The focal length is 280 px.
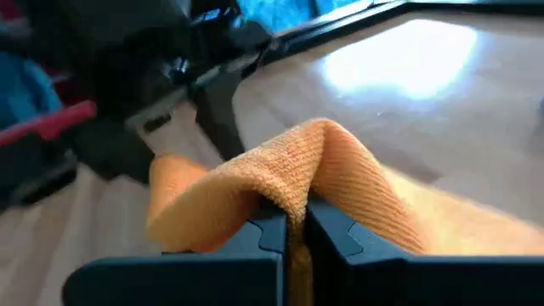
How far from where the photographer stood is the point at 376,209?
94 millimetres

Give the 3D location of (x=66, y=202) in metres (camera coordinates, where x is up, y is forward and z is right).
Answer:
(-0.049, 0.273, -0.207)

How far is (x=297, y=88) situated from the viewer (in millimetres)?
363

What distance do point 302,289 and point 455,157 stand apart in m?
0.181

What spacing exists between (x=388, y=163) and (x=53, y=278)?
0.868 ft

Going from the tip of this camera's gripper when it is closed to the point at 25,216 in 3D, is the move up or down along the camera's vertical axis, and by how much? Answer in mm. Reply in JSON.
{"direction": "down", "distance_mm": 44}

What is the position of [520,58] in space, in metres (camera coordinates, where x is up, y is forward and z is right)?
(0.104, 0.295, 0.270)

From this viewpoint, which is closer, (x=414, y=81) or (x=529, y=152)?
(x=529, y=152)

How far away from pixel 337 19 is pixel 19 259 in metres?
0.587

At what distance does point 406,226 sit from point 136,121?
15.7cm

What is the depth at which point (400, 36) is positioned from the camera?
0.433 metres

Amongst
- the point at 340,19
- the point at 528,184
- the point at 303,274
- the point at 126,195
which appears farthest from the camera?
the point at 340,19

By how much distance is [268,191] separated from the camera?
0.284ft

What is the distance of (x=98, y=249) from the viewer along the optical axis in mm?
211

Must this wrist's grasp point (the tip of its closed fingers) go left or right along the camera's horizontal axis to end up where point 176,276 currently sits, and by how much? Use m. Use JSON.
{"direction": "left", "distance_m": 0.023}

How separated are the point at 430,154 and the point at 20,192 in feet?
0.857

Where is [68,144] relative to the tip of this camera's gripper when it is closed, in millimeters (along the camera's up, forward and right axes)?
(24, 35, -119)

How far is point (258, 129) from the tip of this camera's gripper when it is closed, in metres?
0.198

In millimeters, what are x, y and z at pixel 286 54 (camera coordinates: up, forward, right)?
(173, 479, 25)

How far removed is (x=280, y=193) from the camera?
0.085 meters

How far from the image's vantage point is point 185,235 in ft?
0.341

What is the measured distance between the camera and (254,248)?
6.1cm

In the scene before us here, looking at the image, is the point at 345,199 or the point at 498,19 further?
the point at 498,19

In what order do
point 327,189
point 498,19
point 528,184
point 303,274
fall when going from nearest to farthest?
point 303,274
point 327,189
point 528,184
point 498,19

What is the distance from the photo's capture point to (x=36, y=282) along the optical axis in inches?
7.79

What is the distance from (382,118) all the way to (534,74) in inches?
6.12

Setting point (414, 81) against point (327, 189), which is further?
point (414, 81)
